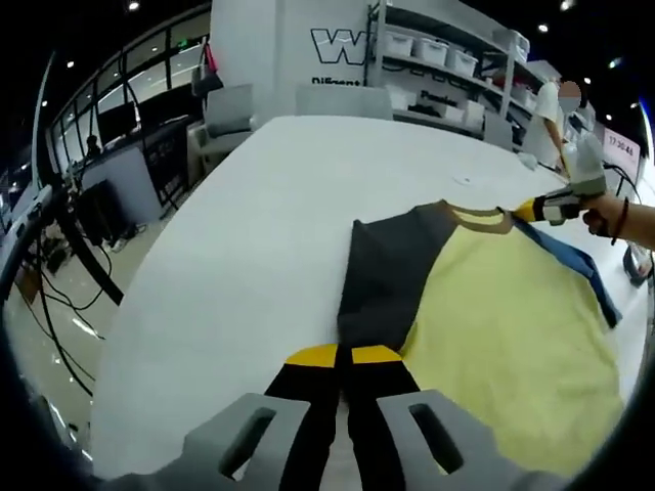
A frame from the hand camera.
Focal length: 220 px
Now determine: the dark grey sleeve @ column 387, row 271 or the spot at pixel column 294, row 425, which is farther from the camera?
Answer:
dark grey sleeve @ column 387, row 271
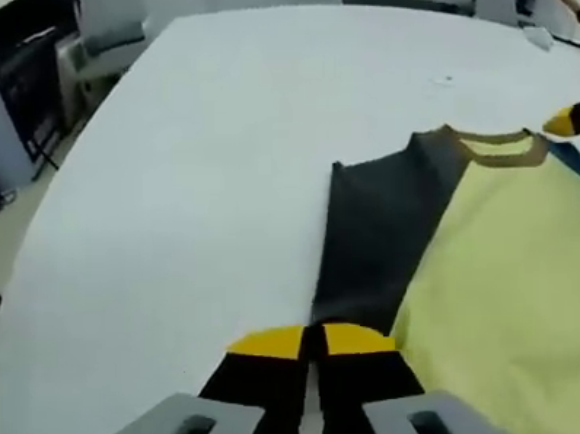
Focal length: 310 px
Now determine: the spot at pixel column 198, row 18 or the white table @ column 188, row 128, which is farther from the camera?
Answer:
spot at pixel column 198, row 18
